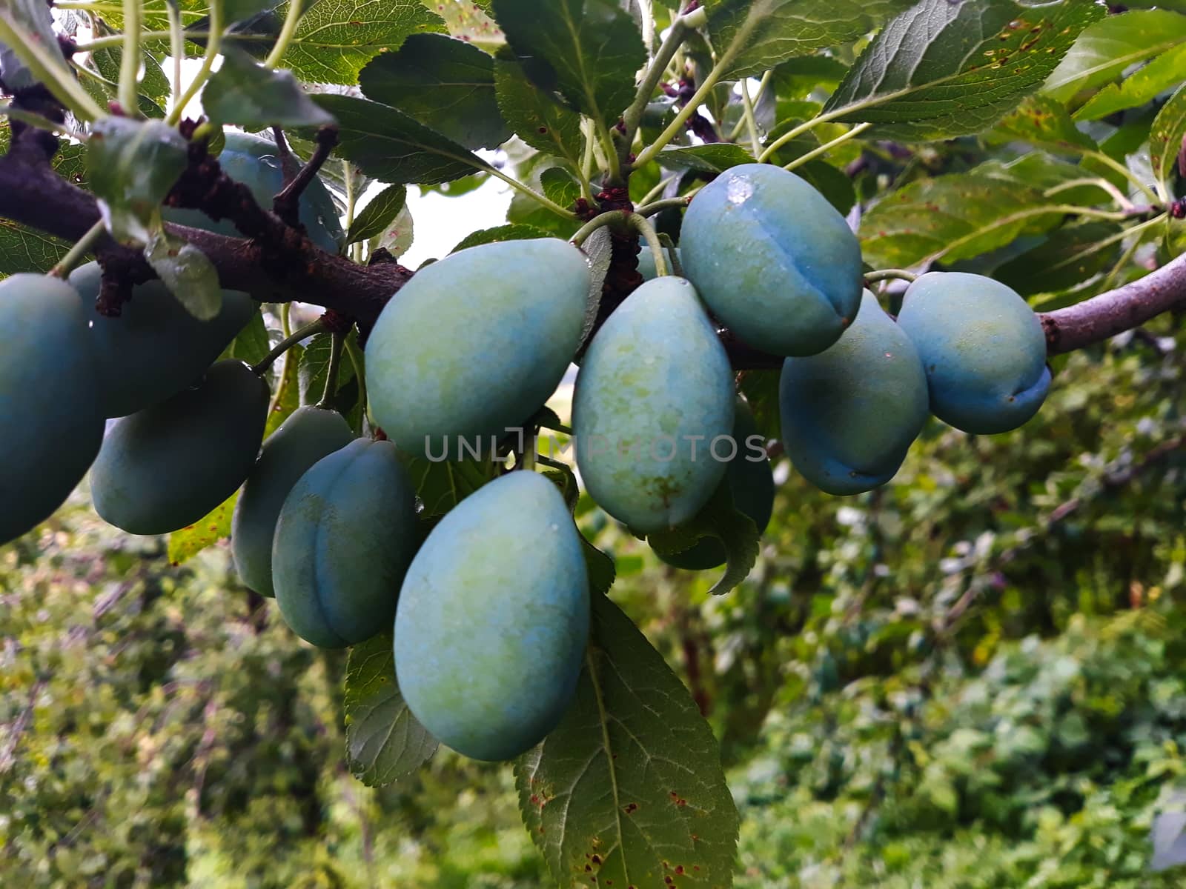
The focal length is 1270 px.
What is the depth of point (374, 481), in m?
0.245
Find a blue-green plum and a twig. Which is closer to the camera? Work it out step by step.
Blue-green plum: at (495, 619), depth ≈ 20.5 cm
Twig: at (305, 177), depth ≈ 23.5 cm
Depths: 20.5 < 23.5
Closer: blue-green plum
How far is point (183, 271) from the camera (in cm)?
20.6
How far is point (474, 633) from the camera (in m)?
0.204
